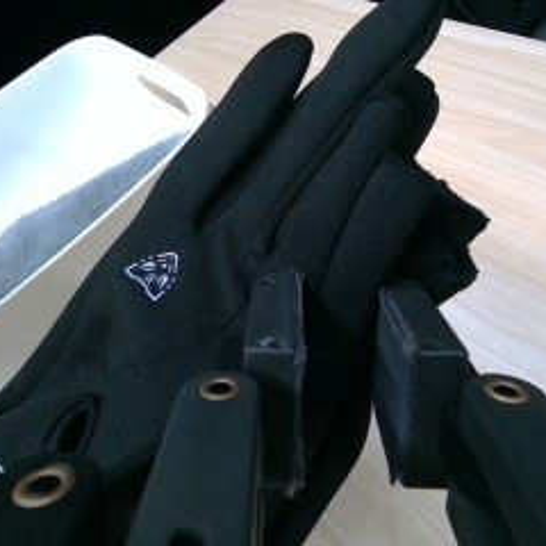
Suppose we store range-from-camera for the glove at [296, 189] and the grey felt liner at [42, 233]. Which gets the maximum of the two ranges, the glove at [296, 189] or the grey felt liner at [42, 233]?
The grey felt liner

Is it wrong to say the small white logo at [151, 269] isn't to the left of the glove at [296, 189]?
Yes

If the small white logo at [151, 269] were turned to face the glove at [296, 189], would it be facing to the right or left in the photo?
Right

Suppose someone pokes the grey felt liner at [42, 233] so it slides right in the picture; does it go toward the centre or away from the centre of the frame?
Toward the centre

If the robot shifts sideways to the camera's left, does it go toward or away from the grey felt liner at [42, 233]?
Toward

